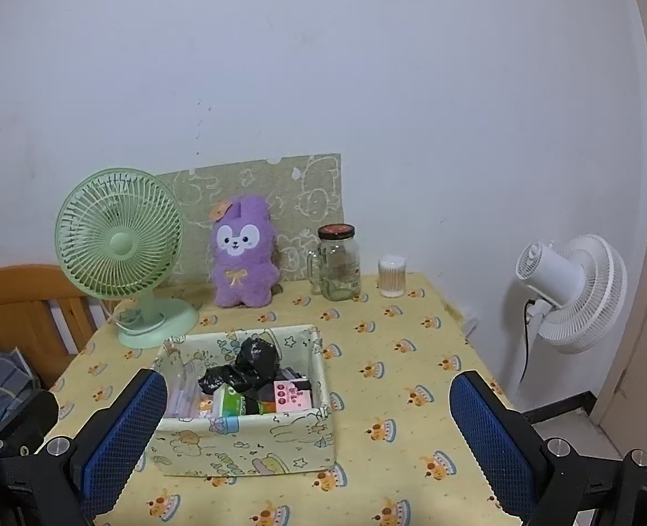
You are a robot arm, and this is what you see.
distance camera to the point at (359, 512) = 26.1 centimetres
farthest of the small cotton-swab tub near (391, 275) and the green desk fan near (122, 244) = the small cotton-swab tub
the purple plush rabbit near (244, 253) depth beyond the patterned fabric box near (248, 445) = 36.9 centimetres
distant one of the crumpled black bag near (248, 362), the white floor fan near (572, 289) = the white floor fan
